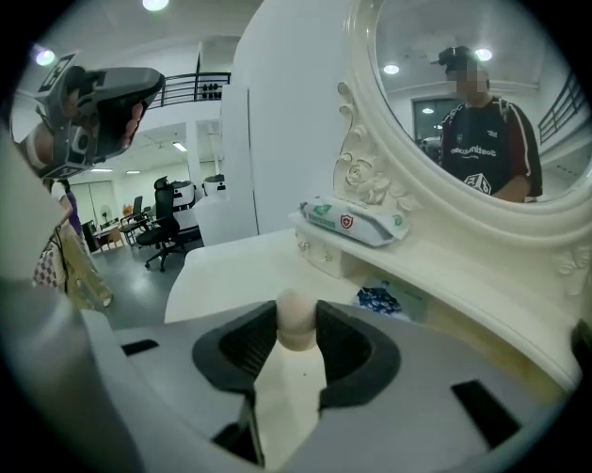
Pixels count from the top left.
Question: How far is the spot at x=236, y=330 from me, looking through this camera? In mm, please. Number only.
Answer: 66

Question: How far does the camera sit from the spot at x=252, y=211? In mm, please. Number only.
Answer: 1468

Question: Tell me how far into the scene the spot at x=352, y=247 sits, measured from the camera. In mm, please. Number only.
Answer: 194

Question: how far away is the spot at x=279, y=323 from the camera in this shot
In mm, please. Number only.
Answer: 101

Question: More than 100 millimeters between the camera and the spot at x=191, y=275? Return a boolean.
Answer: True

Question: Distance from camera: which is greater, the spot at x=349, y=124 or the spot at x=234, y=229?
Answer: spot at x=234, y=229

